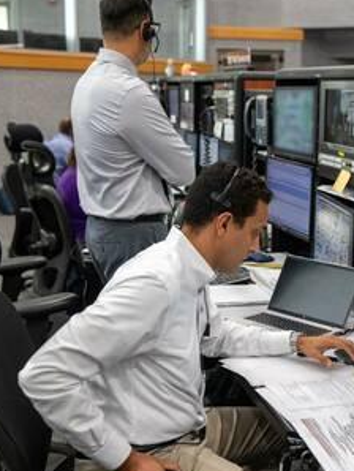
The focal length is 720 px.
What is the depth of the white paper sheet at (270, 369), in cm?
170.8
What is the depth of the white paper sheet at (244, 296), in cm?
233.2
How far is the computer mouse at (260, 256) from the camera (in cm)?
278.3
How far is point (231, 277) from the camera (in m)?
2.486
